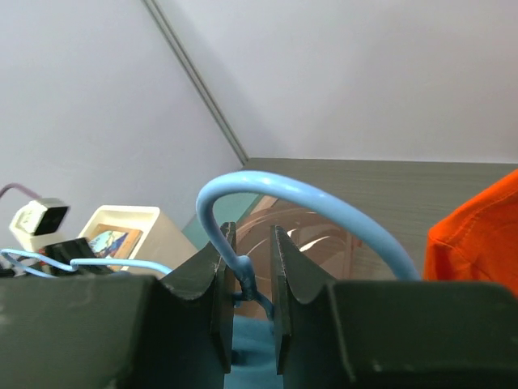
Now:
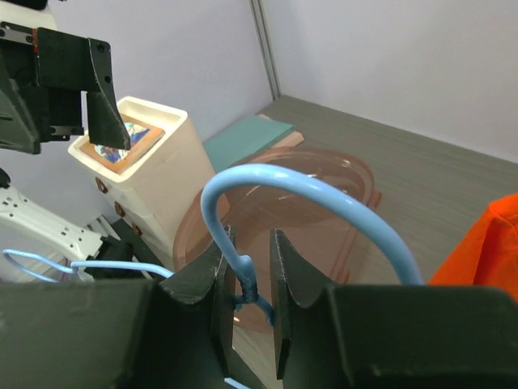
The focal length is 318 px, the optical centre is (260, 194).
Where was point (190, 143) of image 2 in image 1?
[169, 234]
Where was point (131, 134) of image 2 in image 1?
[111, 242]
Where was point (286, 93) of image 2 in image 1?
[253, 156]
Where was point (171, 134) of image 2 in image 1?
[149, 232]
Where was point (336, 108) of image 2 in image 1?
[300, 156]
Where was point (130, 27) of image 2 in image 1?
[92, 144]
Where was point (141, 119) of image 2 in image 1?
[118, 224]
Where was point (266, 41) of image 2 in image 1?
[220, 117]
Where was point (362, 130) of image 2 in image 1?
[329, 171]
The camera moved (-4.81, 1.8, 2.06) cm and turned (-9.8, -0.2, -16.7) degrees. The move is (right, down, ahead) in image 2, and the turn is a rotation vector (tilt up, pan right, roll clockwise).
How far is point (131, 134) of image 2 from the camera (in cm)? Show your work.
Same point in image 1: (111, 242)
Lens distortion: small
Without the rotation = (111, 242) rotated by (9.8, 0.2, 16.7) degrees = (113, 143)
Disparity in x = 113 - 131 = -18 px
Pixels from centre = 113 - 260 = -147 px
Depth = (focal length × move right - pixels from centre × move ahead) / disparity = (318 × (-4.81) - (-147) × 2.06) / (-18) = (-1529.58 - (-302.82)) / (-18) = -1226.76 / (-18) = 68.2 cm
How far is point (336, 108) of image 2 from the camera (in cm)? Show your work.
Same point in image 1: (300, 156)
Lens distortion: small
Without the rotation = (300, 156) rotated by (9.8, 0.2, 16.7) degrees = (320, 114)
Disparity in x = 320 - 336 = -16 px
Pixels from centre = 320 - 260 = 60 px
Depth = (focal length × move right - pixels from centre × move ahead) / disparity = (318 × (-4.81) - 60 × 2.06) / (-16) = (-1529.58 - 123.6) / (-16) = -1653.18 / (-16) = 103.3 cm
